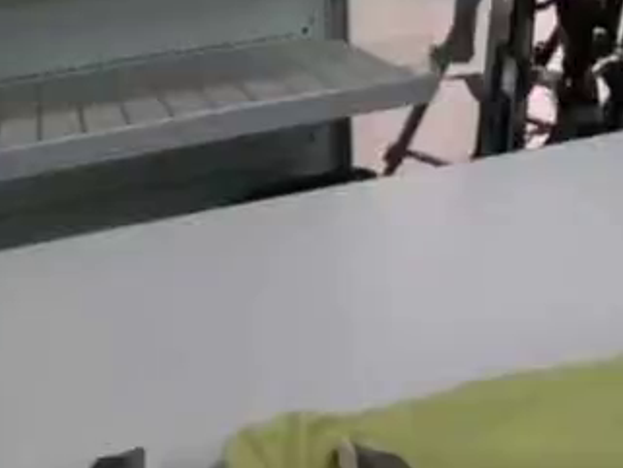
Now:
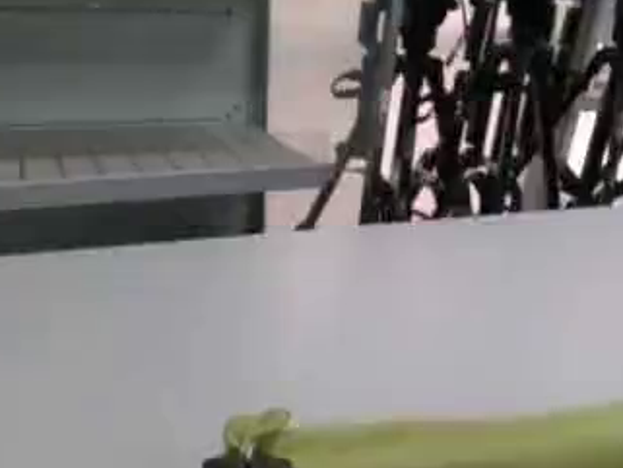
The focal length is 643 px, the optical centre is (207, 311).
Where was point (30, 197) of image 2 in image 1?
[93, 150]
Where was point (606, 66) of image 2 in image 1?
out of view
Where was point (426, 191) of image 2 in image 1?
[543, 93]
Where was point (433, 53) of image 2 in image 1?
out of view
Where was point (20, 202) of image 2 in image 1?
[83, 158]
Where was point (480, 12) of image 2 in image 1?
out of view
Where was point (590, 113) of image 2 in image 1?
out of view
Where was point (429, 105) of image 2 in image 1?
out of view
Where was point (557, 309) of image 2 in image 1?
out of view
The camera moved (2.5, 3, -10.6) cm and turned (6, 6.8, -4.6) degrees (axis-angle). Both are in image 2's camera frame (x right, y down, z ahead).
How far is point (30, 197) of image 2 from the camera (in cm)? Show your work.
Match in image 1: (93, 150)
Lens distortion: small
Corrected for the turn = (93, 150) rotated by (-6, -6.8, 4.6) degrees = (26, 205)
Parallax in y = 205 - 197 = 8 px, too small to triangulate
Depth ≈ 92.5 cm
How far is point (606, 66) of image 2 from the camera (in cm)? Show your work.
Match in image 1: out of view, so can't triangulate
Depth ≈ 139.1 cm
